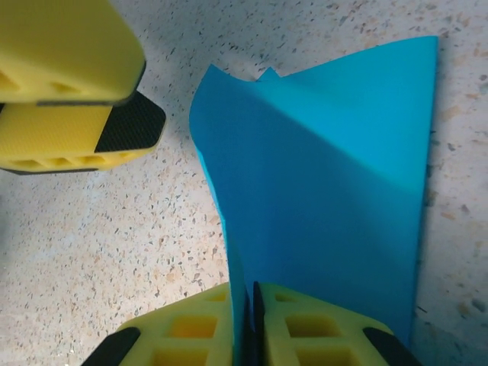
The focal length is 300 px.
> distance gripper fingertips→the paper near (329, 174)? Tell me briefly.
Distance from the fingertips to the paper near (329, 174): 47 mm.
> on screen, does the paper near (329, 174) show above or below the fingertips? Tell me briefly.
The paper near (329, 174) appears above the fingertips in the image.
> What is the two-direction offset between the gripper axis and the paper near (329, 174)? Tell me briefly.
You'd move 26 mm to the right and 32 mm up.
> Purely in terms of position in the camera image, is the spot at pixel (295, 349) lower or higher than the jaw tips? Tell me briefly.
The spot at pixel (295, 349) is lower in the camera image.
